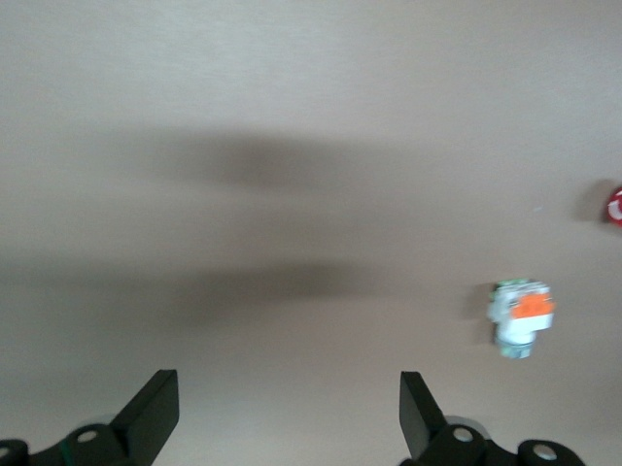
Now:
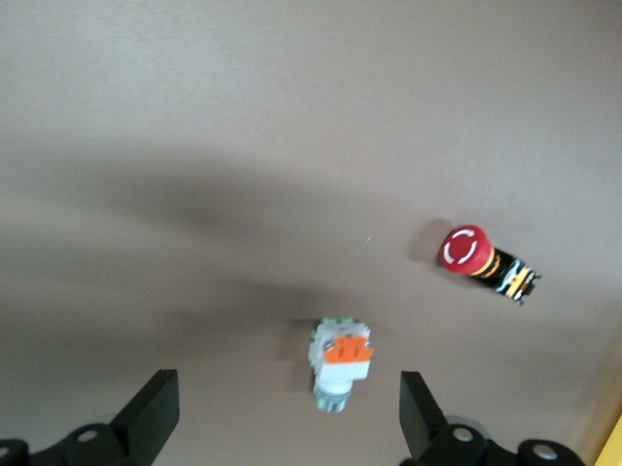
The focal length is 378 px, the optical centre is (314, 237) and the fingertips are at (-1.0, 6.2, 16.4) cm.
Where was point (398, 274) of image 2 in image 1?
[568, 235]
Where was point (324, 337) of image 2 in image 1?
[508, 297]
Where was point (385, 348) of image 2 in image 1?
[567, 301]
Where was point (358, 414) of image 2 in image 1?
[543, 358]
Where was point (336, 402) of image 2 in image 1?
[521, 350]
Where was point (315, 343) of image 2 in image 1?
[495, 303]
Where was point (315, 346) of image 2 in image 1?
[496, 305]
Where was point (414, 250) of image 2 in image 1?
[582, 212]
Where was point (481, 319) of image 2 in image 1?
out of view
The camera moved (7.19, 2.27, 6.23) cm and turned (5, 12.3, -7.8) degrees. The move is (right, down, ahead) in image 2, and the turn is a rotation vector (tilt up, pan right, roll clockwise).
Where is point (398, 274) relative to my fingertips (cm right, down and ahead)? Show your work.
Same point in image 1: (568, 235)
Lens distortion: small
With the camera's turn undone = (568, 235) rotated by (-5, -12.3, 7.8) degrees = (461, 292)
Parallax in x = 461 - 398 = 63 px
Pixels from centre = 461 - 314 = 147 px
Depth = (focal length * move right - pixels from centre * move ahead) / parallax = (378 * 7.19 - 147 * 6.23) / 63 = (2717.82 - 915.81) / 63 = 1802.01 / 63 = 28.6 cm
Right of the camera = (x - centre x) * depth / focal length = (398 - 314) * 28.6 / 378 = 6.4 cm
Down from the camera = (y - centre y) * depth / focal length = (274 - 237) * 28.6 / 378 = 2.8 cm
From the fingertips = (right, down, depth) - fingertips = (6.4, 2.8, 28.6) - (-1.0, 6.2, 16.4) = (7.4, -3.4, 12.2) cm
Would the fingertips close on that exact spot? no
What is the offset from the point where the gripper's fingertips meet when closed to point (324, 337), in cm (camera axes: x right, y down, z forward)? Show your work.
Same point in image 1: (508, 297)
Lens distortion: small
With the camera's turn undone = (508, 297) rotated by (-5, -12.3, 7.8) degrees = (406, 344)
Parallax in x = 406 - 324 = 82 px
Pixels from centre = 406 - 314 = 92 px
Depth = (focal length * move right - pixels from centre * move ahead) / parallax = (378 * 7.19 - 92 * 6.23) / 82 = (2717.82 - 573.16) / 82 = 2144.66 / 82 = 26.2 cm
Right of the camera = (x - centre x) * depth / focal length = (324 - 314) * 26.2 / 378 = 0.7 cm
Down from the camera = (y - centre y) * depth / focal length = (337 - 237) * 26.2 / 378 = 6.9 cm
From the fingertips = (right, down, depth) - fingertips = (0.7, 6.9, 26.2) - (-1.0, 6.2, 16.4) = (1.7, 0.7, 9.8) cm
Would the fingertips close on that exact spot? no
